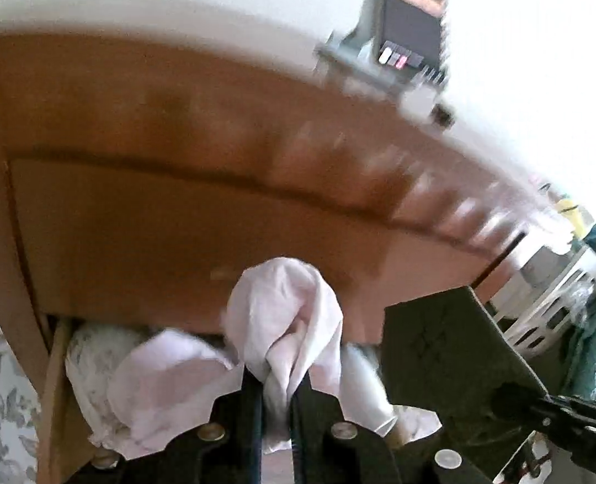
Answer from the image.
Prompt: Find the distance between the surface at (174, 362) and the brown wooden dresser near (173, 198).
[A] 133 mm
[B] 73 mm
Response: [A] 133 mm

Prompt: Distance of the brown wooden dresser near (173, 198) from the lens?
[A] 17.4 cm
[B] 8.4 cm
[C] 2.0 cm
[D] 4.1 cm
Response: [A] 17.4 cm

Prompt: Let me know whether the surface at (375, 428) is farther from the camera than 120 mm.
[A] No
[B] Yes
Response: [B] Yes

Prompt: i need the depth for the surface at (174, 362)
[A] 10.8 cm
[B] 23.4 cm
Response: [B] 23.4 cm

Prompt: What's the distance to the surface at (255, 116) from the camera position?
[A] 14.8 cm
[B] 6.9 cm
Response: [A] 14.8 cm

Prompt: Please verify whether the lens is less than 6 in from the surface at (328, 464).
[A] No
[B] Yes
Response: [B] Yes

